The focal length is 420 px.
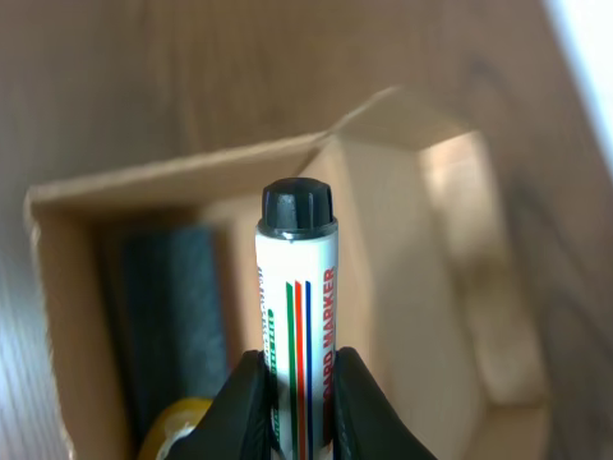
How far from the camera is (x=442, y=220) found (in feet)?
1.008

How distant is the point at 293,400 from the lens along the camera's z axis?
0.083m

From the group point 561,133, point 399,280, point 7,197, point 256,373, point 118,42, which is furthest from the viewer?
point 561,133

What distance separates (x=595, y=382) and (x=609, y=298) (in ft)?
0.232

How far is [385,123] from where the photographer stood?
0.735 feet

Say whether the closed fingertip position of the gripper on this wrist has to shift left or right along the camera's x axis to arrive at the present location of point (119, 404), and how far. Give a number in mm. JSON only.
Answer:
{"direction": "left", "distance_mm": 104}

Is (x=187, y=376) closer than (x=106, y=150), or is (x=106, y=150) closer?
(x=187, y=376)

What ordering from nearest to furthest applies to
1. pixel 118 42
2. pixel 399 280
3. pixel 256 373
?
pixel 256 373 < pixel 399 280 < pixel 118 42

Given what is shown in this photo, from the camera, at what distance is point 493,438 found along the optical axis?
0.258m

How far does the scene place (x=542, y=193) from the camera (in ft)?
1.129

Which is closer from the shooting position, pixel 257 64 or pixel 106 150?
pixel 106 150

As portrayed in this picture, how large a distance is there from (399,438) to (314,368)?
2.5cm

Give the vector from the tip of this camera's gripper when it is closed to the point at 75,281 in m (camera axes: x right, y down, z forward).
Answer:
(-0.117, -0.008, 0.115)

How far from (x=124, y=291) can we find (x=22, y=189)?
9.9cm

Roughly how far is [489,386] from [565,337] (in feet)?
0.289

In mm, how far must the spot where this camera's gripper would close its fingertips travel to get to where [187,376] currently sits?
172

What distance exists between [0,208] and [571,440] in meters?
0.446

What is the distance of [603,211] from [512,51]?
158 mm

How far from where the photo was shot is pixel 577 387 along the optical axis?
332 mm

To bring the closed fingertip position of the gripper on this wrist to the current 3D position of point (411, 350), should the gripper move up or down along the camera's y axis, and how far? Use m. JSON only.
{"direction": "down", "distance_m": 0.029}

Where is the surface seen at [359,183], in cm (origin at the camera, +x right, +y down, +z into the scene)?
(2.8, -2.4, 21.7)

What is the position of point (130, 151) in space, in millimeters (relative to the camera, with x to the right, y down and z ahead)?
(-119, -53, 279)

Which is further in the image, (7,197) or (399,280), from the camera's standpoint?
(7,197)

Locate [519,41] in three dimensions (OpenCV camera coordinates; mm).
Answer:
(185, -164, 357)

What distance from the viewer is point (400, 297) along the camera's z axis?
0.226 m

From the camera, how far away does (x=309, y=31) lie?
1.038 feet

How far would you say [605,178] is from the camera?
36.1 centimetres
